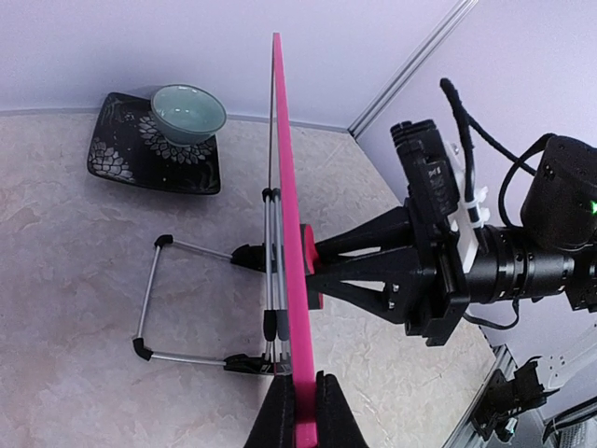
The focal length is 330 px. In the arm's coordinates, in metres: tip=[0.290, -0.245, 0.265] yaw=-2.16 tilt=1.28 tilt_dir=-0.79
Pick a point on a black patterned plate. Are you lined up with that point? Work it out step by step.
Black patterned plate: pixel (129, 151)
Spot straight below the gripper: (161, 437)
Gap right in the picture ~ -0.136 m
Gap up in the picture ~ 0.344 m
Picture right, in the arm's axes = (cos(yaw), sin(yaw)) = (cos(-2.16), sin(-2.16)) = (-0.556, -0.831)
Picture up, in the arm's axes = (-sin(yaw), cos(yaw)) = (0.831, -0.556)
Move = gap right * picture right + gap up * picture up = -0.136 * (-0.556, -0.831) + 0.344 * (0.831, -0.556) = (0.361, -0.078) m
Target = tip + move = (0.290, -0.245) + (0.361, -0.078) = (0.651, -0.323) m
Length of the move = sqrt(0.361**2 + (-0.078)**2) = 0.369 m
Lined up (within 0.02 m)? 0.369 >= 0.02, so no
